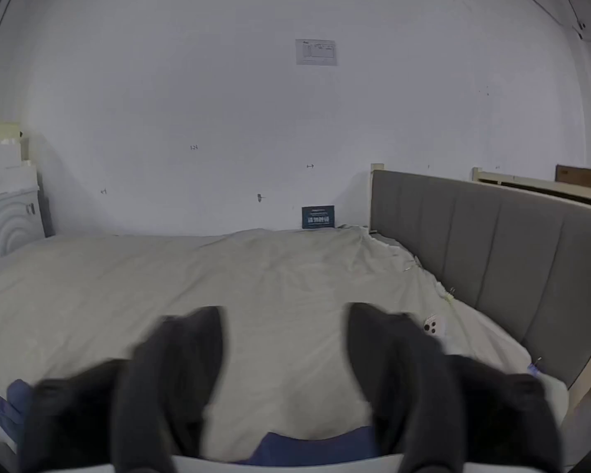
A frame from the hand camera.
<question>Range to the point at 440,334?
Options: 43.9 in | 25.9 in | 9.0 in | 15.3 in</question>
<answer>15.3 in</answer>
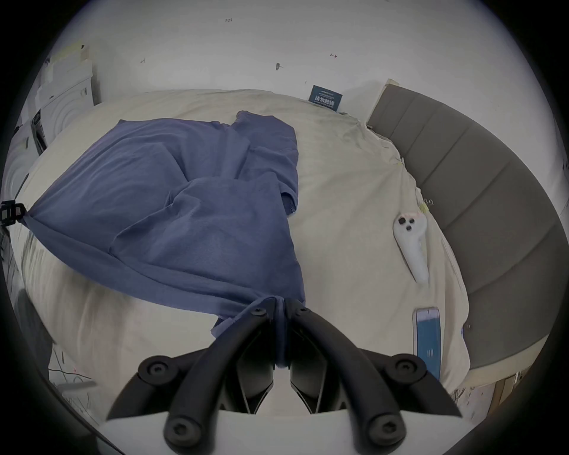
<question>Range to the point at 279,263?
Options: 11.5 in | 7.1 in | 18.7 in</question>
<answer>7.1 in</answer>
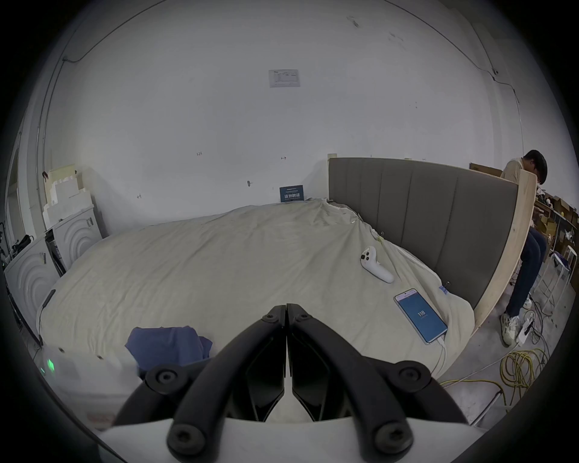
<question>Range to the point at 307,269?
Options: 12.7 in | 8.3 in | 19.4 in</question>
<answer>19.4 in</answer>
